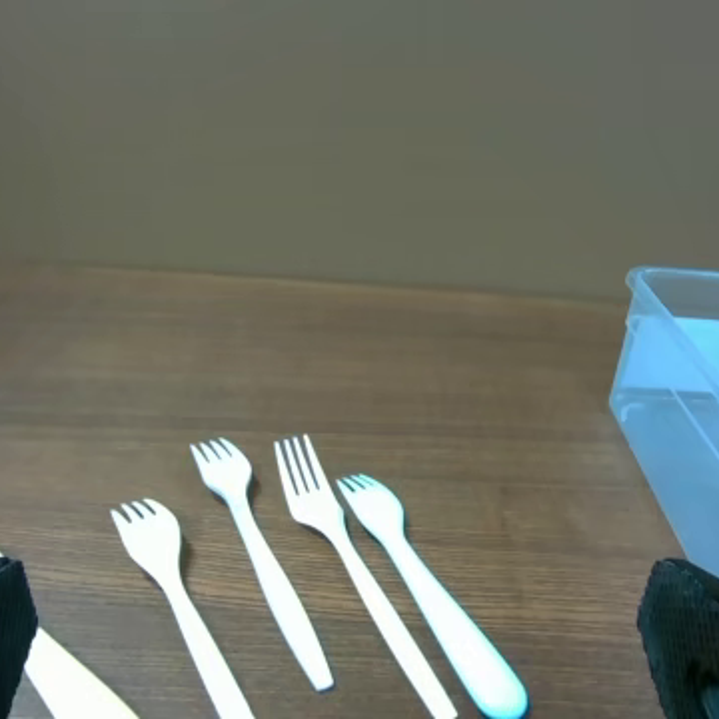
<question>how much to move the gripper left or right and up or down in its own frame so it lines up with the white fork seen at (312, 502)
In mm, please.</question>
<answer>left: 16 / down: 152</answer>
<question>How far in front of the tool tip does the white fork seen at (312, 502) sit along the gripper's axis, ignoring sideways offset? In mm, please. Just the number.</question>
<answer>213</answer>
